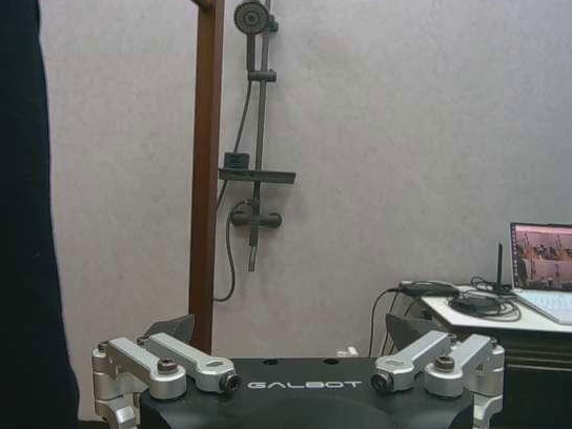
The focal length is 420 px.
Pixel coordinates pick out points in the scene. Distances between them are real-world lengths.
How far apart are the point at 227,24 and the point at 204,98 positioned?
0.915 metres

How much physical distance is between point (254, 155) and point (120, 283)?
75.8 cm

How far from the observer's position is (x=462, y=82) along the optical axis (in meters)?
1.611

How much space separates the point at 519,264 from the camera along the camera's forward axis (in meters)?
1.435

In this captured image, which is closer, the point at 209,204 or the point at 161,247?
the point at 209,204

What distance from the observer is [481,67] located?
5.273ft

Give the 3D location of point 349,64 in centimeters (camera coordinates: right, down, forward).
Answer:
(24.3, -57.2, 160.5)

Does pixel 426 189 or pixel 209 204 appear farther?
pixel 426 189

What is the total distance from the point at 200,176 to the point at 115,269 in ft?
3.492

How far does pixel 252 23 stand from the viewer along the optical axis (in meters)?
1.405

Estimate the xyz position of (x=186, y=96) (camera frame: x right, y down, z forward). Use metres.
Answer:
(-0.387, -0.460, 1.610)

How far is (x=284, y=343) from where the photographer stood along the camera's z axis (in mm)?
1676

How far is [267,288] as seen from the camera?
1.660 m

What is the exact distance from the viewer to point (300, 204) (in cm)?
163.9

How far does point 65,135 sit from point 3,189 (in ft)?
5.456

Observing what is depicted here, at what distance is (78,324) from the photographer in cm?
166.9

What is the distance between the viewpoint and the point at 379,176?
5.360 ft

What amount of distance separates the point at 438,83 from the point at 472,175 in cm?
37.5

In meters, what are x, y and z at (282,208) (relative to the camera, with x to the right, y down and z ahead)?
(-0.015, -0.022, 1.641)

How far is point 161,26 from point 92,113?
432 millimetres
